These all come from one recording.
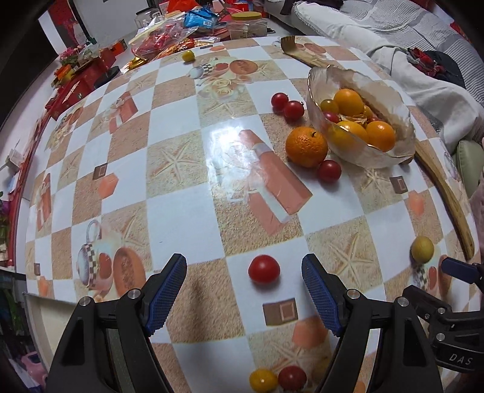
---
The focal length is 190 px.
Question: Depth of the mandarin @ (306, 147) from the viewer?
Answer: 0.14 m

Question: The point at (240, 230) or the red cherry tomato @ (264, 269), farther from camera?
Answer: the point at (240, 230)

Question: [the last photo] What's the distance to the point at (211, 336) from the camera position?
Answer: 0.12 m

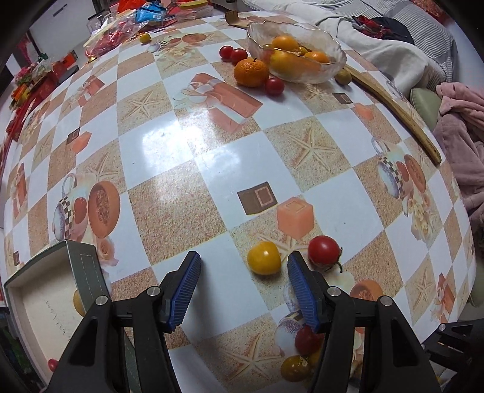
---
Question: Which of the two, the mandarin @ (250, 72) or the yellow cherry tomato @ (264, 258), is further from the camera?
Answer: the mandarin

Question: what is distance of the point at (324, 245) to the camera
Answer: 0.11 m

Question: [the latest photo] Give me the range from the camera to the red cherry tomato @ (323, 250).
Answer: 0.11 m

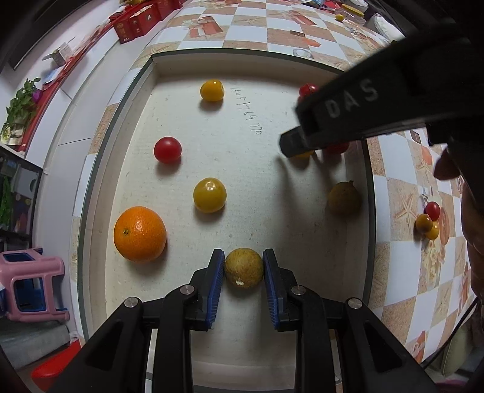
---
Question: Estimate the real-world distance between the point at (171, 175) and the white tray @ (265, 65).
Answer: 0.15 m

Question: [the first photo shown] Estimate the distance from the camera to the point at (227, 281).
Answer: 0.13 m

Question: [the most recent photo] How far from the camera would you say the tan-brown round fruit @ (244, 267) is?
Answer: 0.10 m

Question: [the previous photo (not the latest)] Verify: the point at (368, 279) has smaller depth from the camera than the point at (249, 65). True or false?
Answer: true

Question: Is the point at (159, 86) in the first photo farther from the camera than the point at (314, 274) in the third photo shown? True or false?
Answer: true

